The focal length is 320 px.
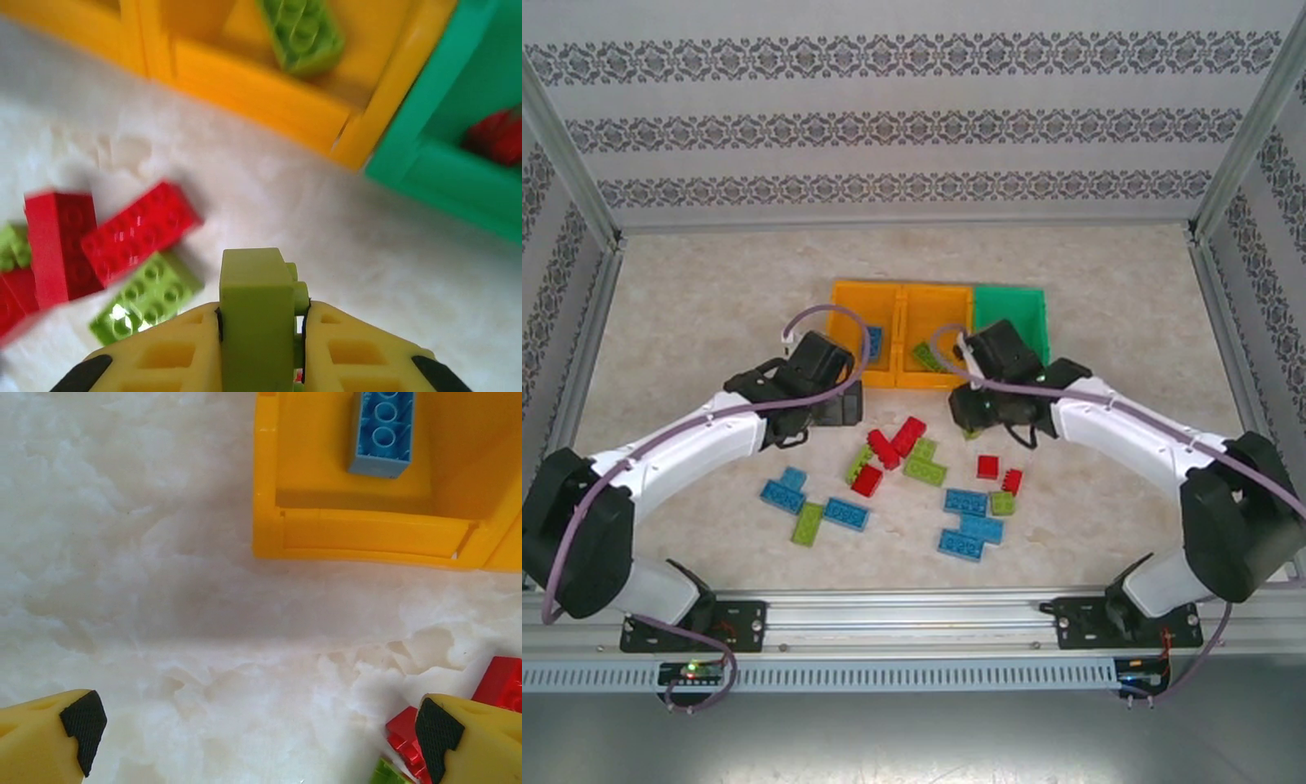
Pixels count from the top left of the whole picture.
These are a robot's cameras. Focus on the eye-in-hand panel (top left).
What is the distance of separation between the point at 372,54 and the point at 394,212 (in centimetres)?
9.0

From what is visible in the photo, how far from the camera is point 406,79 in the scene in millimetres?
113

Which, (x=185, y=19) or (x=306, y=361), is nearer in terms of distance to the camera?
(x=306, y=361)

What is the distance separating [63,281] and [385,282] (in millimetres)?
174

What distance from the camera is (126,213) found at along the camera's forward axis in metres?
0.178

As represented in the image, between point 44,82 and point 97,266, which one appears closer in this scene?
point 97,266

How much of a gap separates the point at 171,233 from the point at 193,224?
1.3 centimetres

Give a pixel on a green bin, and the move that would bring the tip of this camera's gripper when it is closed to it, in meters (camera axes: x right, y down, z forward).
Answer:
(424, 159), offset (0.067, -0.052, 0.039)

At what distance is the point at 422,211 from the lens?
0.567 feet

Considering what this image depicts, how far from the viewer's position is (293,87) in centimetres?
14.3

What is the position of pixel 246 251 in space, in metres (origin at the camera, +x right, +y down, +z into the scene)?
(-0.005, 0.018, 0.112)

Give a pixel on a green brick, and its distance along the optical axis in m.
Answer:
[303,33], 0.166 m

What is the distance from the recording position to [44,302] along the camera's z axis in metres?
0.172

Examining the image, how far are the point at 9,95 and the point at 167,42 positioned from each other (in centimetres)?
14.9

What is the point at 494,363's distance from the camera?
0.162 metres

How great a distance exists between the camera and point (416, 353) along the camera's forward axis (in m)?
0.063

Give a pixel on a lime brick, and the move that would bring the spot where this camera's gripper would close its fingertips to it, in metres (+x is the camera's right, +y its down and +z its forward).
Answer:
(255, 306), offset (-0.002, -0.008, -0.011)

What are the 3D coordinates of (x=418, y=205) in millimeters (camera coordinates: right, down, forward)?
(86, 4, 173)

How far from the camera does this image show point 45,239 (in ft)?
0.571

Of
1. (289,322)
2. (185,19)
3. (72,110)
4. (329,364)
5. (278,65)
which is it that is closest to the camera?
(329,364)
